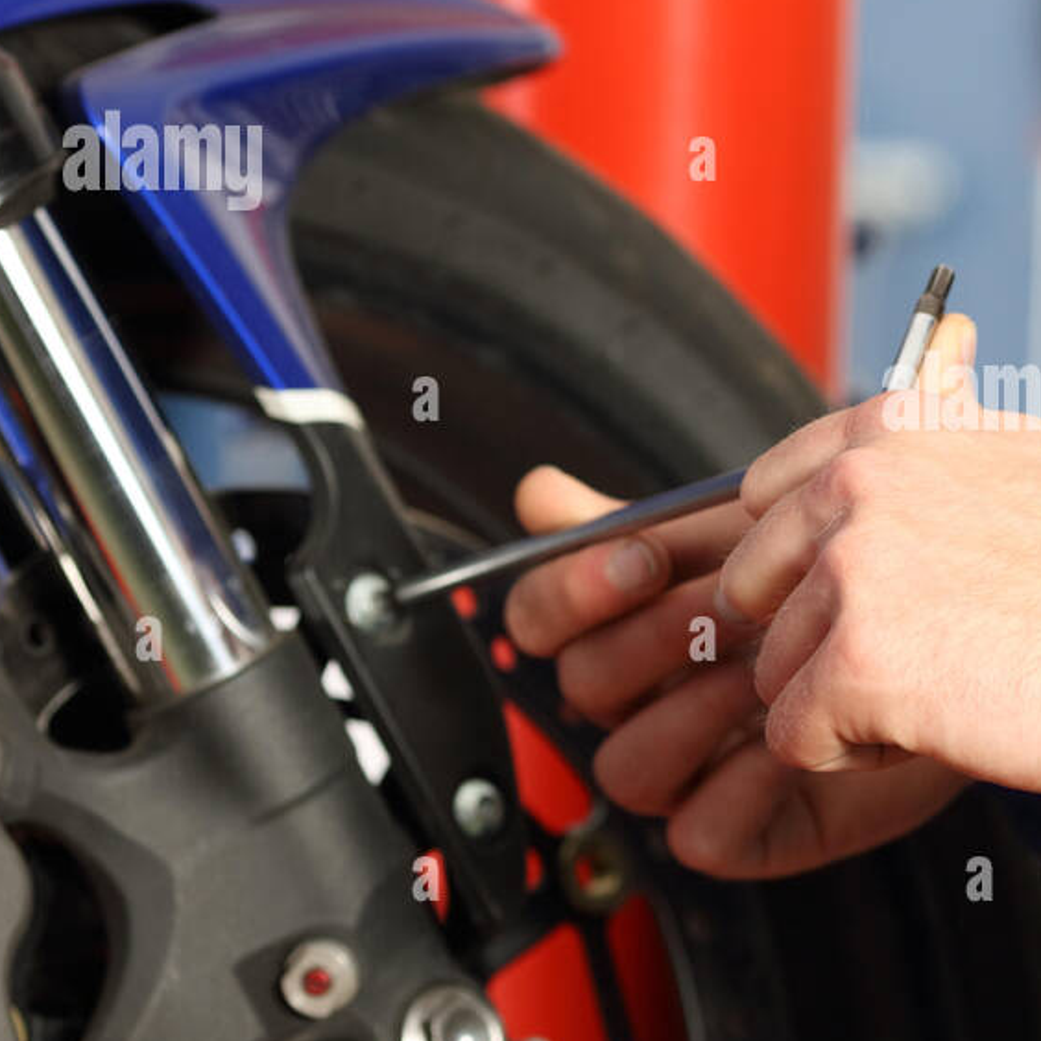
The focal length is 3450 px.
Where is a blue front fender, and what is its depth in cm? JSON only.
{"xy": [229, 78], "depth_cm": 109.7}
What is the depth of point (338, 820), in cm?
103.4
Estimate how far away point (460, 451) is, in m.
1.189
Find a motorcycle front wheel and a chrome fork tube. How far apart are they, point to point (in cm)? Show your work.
Motorcycle front wheel: pixel (685, 957), depth ≈ 118.6 cm
Chrome fork tube: pixel (117, 467), depth ≈ 101.5 cm
Offset across the image ≈ 22.6 cm
Depth offset = 118.6 - 101.5 = 17.1 cm
Total distance = sqrt(offset across the image^2 + depth offset^2) = sqrt(22.6^2 + 17.1^2) = 28.3 cm
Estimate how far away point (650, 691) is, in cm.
110.1
